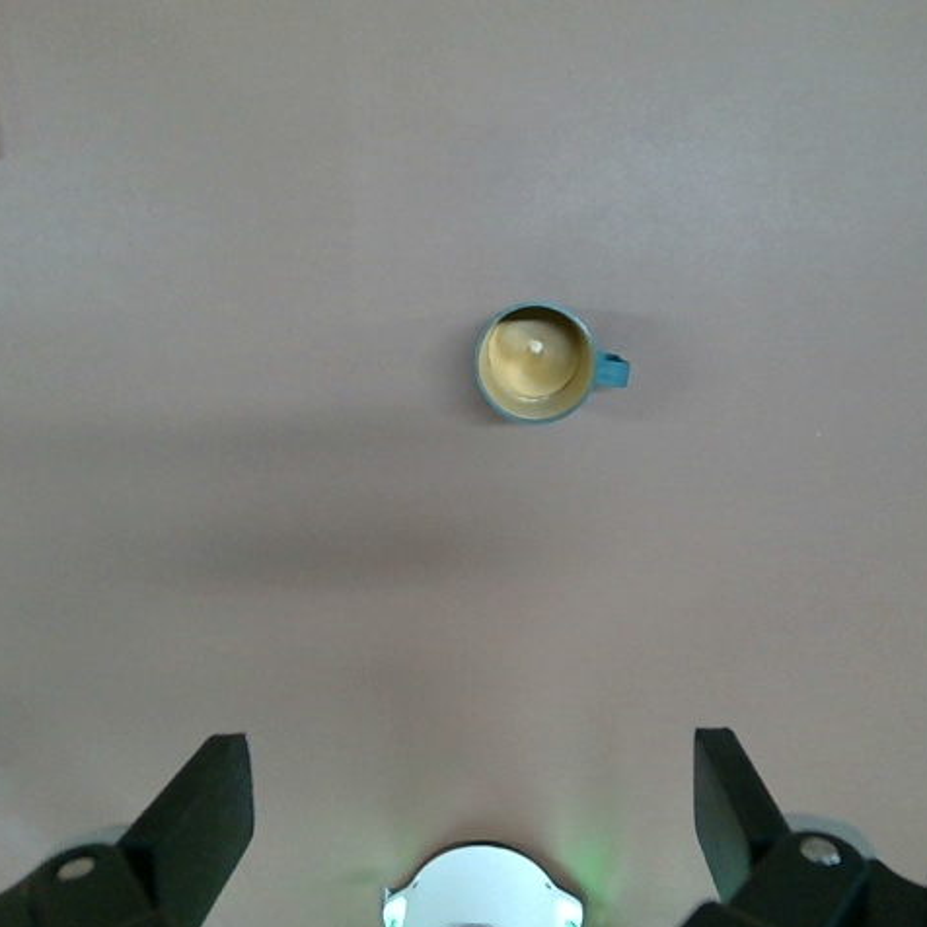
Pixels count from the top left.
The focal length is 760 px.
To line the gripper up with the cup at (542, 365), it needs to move 3.0 cm to the right.
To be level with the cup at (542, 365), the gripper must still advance 43.6 cm.
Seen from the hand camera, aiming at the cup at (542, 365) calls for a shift up.
